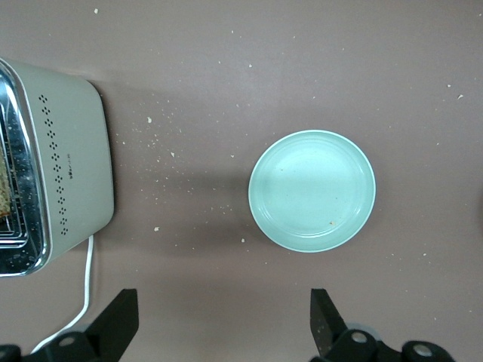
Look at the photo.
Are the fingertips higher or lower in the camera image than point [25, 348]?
higher
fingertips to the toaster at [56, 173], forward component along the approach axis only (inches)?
7.2
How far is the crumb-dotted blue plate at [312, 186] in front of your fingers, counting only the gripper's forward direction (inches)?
12.6
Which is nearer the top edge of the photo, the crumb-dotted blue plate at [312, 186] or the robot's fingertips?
the crumb-dotted blue plate at [312, 186]
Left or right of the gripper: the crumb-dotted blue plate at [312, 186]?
right
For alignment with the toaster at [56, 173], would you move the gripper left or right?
left
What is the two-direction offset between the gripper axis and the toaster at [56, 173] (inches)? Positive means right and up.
(-8.3, 2.3)
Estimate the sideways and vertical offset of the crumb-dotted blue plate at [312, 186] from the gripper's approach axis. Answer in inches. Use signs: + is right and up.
(4.8, 1.2)
